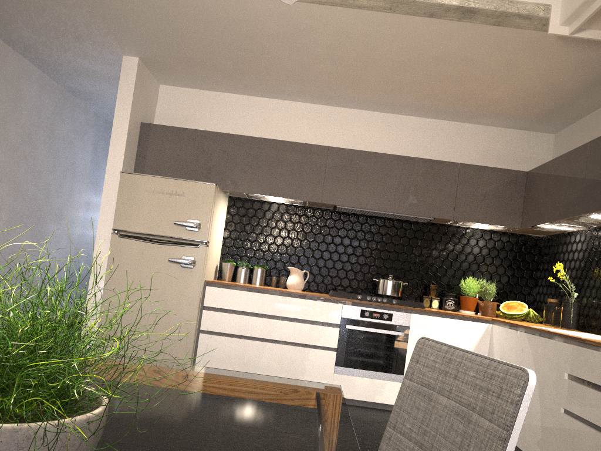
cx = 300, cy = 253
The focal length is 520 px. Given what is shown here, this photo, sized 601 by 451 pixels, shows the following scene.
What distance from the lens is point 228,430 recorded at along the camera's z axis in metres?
1.00

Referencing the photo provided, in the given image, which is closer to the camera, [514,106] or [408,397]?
[408,397]

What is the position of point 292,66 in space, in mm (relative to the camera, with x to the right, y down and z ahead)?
(-65, -1542, 4277)

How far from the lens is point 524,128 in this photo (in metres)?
5.03

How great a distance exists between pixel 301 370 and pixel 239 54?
2.65m

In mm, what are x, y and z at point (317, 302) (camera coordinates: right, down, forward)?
(143, 409, 4432)

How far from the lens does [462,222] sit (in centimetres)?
475

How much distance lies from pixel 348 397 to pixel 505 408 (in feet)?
11.8

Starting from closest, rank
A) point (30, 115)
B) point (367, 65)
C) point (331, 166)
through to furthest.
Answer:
1. point (367, 65)
2. point (331, 166)
3. point (30, 115)

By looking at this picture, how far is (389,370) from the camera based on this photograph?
4395 millimetres

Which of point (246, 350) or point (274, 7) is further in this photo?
point (246, 350)

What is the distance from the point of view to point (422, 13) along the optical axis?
3184mm

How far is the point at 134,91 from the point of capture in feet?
14.8

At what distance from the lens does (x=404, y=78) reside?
4227 mm

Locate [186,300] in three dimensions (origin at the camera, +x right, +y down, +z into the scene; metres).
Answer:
(-0.95, 0.39, 4.35)

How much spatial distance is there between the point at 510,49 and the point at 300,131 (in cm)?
215

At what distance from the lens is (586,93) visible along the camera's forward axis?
13.2 ft

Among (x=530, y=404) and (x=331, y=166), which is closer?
(x=530, y=404)

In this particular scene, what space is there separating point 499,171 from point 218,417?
4283 mm

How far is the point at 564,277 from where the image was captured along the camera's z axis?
414 centimetres

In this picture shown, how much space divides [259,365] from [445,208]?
85.5 inches

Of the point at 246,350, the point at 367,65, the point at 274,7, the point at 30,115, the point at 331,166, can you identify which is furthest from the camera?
the point at 30,115

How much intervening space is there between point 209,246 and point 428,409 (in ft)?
11.5
